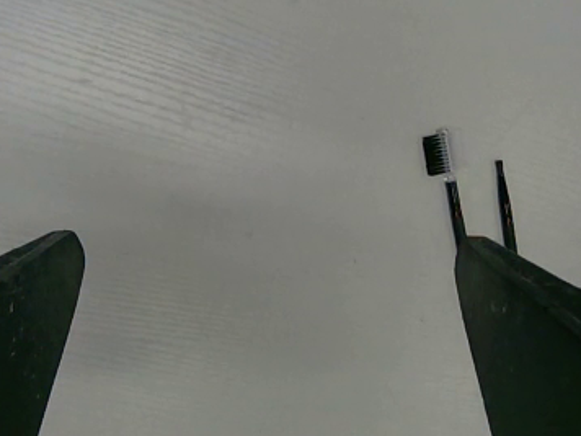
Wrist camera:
Input: Does the pencil at (x=503, y=200) lie beyond 33 in of the camera? Answer in JSON.
Output: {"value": false}
Input: distance from camera to the brush at (x=438, y=159)? Use inches. Answer in JSON.
Output: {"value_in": 14}
Input: Which object lies further away from the lens, pixel (x=261, y=271) or pixel (x=4, y=319)? Answer in JSON.
Output: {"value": "pixel (x=261, y=271)"}
Input: How far from the camera would you say pixel (x=376, y=0) is? Use inches. Answer in JSON.
Output: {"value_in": 13}
Input: How far does the camera sit from pixel (x=54, y=266)? Use inches. Answer in JSON.
Output: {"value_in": 5}
Input: Distance of pixel (x=394, y=234) from the lens? Use inches. Answer in JSON.
Output: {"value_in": 14}
Input: Is the camera closer to pixel (x=22, y=343) than to pixel (x=239, y=87)? Answer in JSON.
Output: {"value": true}
